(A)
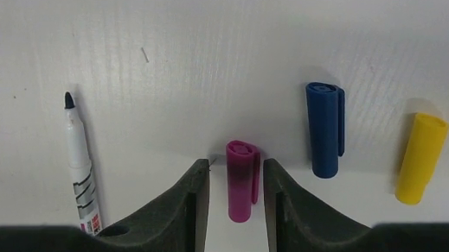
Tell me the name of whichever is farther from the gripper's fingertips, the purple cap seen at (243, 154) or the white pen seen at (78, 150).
white pen
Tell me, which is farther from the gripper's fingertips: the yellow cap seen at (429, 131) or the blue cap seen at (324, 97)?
yellow cap
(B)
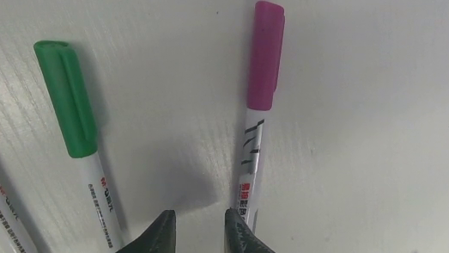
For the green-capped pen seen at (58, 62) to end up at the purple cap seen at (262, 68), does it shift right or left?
right
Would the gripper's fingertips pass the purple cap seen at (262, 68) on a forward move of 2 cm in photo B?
no
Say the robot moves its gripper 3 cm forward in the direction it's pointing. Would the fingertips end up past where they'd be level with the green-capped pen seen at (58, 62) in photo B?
yes
